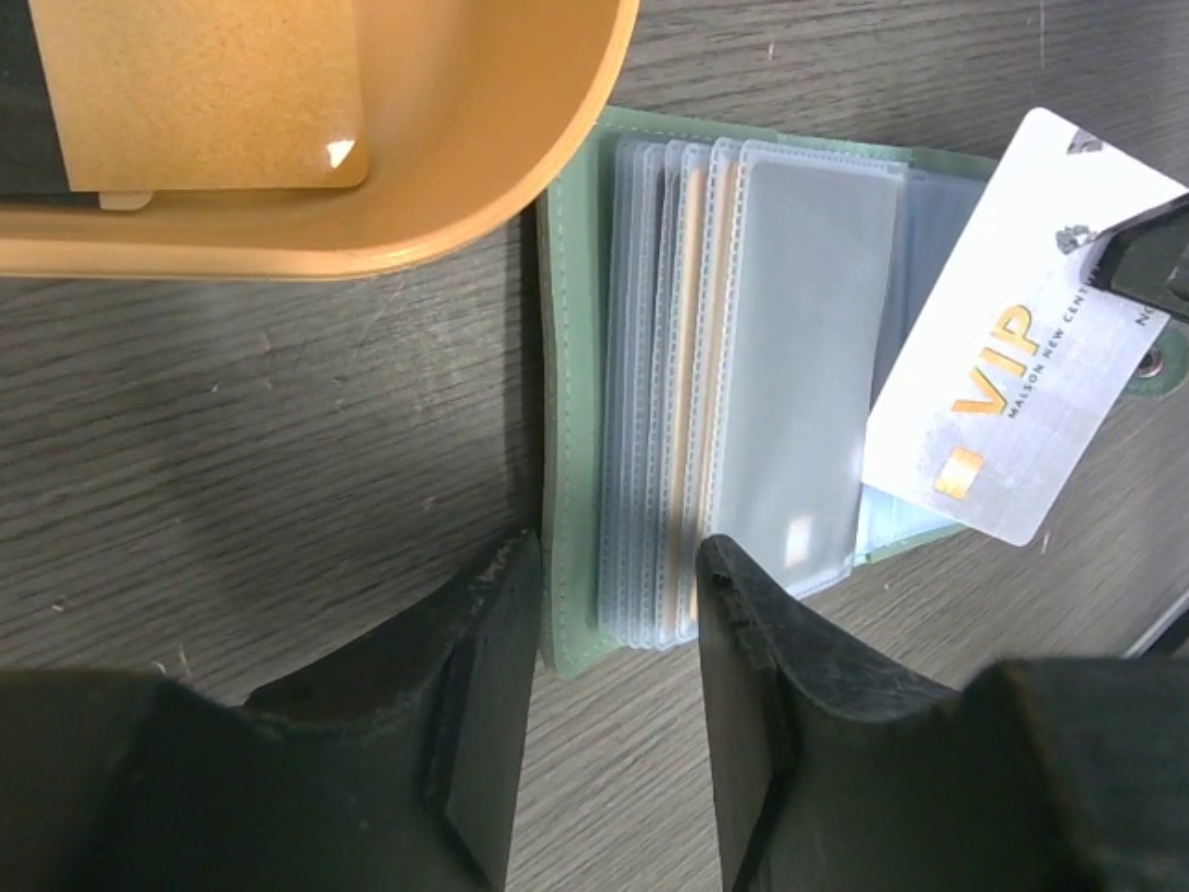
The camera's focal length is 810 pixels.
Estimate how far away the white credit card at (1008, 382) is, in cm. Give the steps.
Real size ≈ 8.4 cm
Edge pixels: (940, 511), (1128, 157)
Size in pixels = √((1128 − 940)² + (511 − 157)²) = 401 px
Distance = focal length × real size / size in pixels = 810 × 8.4 / 401 = 17.0 cm
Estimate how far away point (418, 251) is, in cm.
8.0
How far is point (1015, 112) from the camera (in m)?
0.216
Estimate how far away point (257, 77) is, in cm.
9.9
